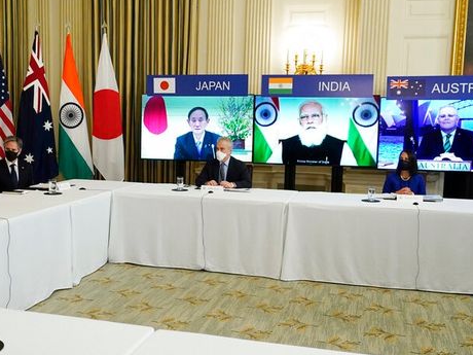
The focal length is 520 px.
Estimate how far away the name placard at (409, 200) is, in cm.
441.0
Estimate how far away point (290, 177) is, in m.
6.391
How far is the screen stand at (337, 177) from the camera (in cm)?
621.9
